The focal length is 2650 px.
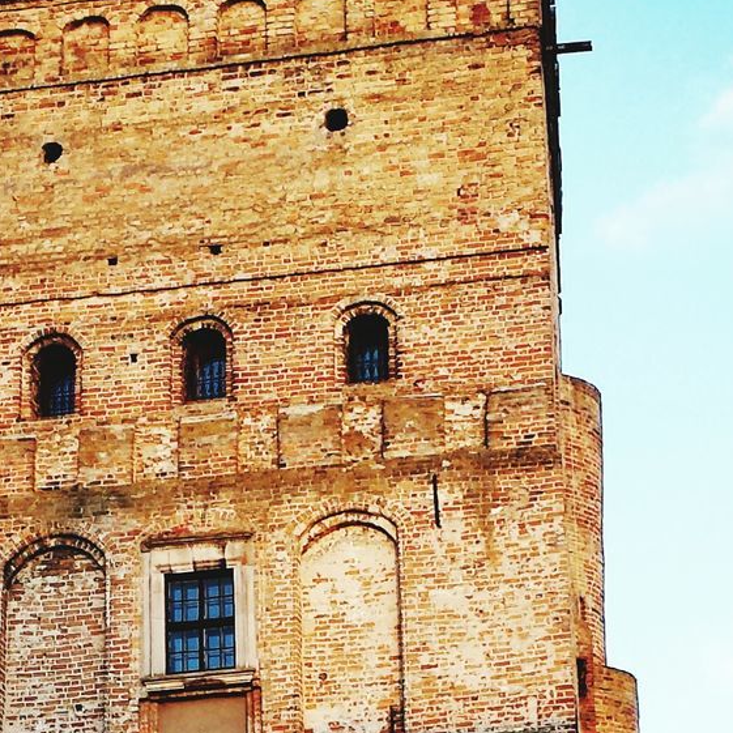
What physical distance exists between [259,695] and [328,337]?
12.8 ft

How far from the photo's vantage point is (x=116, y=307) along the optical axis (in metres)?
27.4

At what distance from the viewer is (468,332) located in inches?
1044

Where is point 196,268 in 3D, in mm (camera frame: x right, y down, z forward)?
(-1749, -1008, 27400)

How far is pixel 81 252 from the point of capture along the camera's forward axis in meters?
27.7

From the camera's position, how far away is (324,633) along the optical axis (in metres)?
25.2

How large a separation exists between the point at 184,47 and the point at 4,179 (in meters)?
2.45

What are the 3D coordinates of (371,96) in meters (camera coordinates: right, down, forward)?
(0.05, -2.83, 28.14)

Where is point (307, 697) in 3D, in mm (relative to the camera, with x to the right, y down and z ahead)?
(-549, 3107, 24843)

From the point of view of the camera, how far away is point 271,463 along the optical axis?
85.7 ft

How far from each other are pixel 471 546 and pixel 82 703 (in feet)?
13.1

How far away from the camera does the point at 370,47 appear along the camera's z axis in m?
28.5

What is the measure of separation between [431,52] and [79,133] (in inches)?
152

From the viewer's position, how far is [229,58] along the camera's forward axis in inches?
1132

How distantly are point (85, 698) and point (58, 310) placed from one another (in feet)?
14.4

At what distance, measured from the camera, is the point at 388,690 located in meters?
24.7

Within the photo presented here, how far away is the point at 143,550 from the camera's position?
25.8 meters

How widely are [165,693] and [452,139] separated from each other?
6.65 meters
